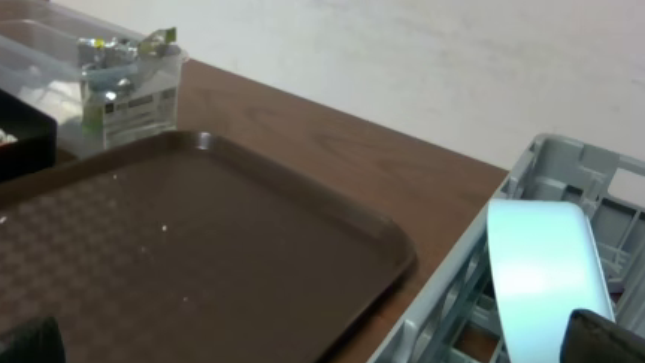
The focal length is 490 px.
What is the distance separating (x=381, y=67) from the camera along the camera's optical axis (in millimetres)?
648

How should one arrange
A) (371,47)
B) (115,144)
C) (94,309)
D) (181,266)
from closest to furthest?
(94,309) → (181,266) → (115,144) → (371,47)

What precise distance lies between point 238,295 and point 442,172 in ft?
1.05

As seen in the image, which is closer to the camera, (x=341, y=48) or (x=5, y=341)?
(x=5, y=341)

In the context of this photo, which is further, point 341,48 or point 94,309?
point 341,48

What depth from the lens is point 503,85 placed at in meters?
0.58

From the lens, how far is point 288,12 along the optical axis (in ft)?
2.27

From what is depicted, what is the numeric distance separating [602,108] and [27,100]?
1.996ft

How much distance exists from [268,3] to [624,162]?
50.5 centimetres

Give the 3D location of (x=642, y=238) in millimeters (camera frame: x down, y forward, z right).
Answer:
(51, 439, 289)

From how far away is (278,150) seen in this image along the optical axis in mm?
566

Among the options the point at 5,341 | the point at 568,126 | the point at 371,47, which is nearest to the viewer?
the point at 5,341

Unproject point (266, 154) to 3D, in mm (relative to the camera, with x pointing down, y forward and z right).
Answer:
(-31, 550, -64)

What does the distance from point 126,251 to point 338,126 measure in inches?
13.88

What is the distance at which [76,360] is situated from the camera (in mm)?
280

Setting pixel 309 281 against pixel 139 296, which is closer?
pixel 139 296

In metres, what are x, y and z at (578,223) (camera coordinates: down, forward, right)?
(0.022, 0.252, 0.133)

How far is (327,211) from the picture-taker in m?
0.46

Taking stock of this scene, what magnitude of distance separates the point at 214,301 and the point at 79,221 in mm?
141

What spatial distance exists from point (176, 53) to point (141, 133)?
91 millimetres

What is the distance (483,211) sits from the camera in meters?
0.31

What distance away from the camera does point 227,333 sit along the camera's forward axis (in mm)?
315

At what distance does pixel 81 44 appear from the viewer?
435 mm
